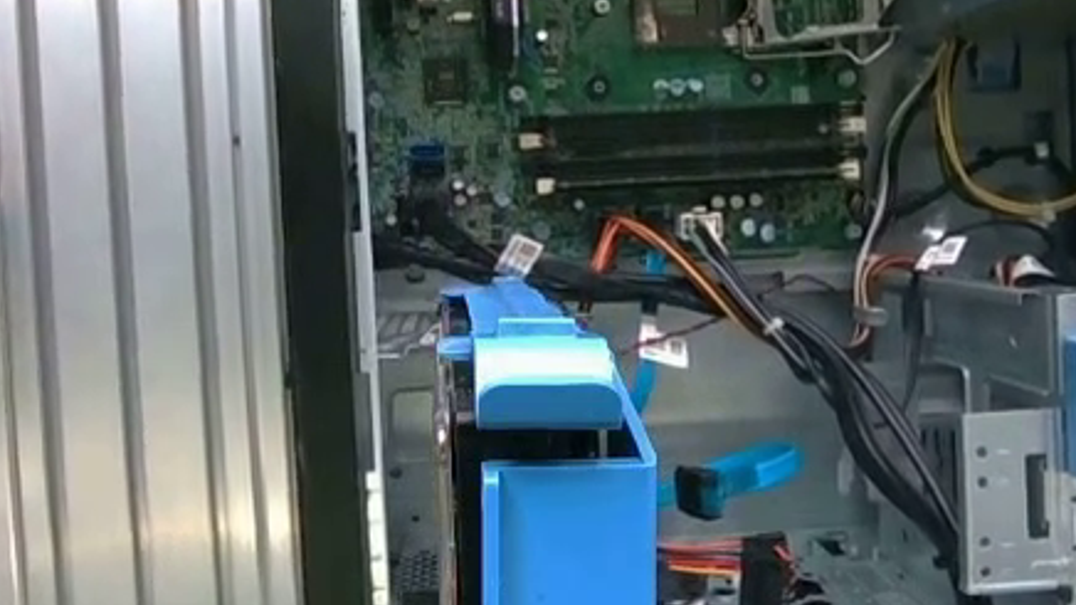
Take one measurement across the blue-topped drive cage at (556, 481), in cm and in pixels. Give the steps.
Physical size ≈ 2.4 cm
Edge pixels: (451, 484), (656, 480)
Size in pixels = √((656 - 451)² + (484 - 480)²) = 205 px
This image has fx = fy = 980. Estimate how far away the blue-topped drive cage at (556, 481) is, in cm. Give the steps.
Distance = focal length · physical size / size in pixels = 980 · 2.4 / 205 = 11.5 cm
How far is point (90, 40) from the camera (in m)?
0.478
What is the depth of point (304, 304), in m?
0.304
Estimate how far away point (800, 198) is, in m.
0.462
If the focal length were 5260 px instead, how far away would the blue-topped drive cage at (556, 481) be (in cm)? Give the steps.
Distance = focal length · physical size / size in pixels = 5260 · 2.4 / 205 = 61.6 cm
